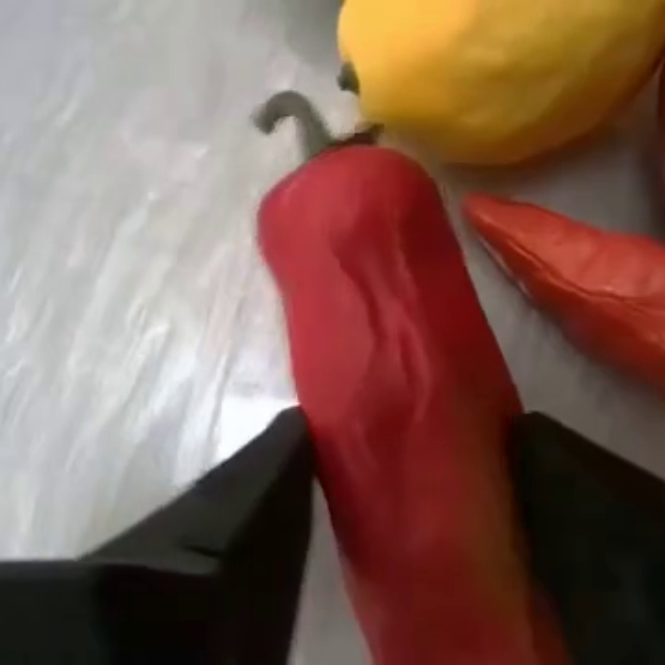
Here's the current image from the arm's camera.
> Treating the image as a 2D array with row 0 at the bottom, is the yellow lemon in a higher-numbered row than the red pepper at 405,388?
yes
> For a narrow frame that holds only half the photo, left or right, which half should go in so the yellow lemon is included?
right
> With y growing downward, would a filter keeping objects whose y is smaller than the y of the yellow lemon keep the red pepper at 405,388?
no
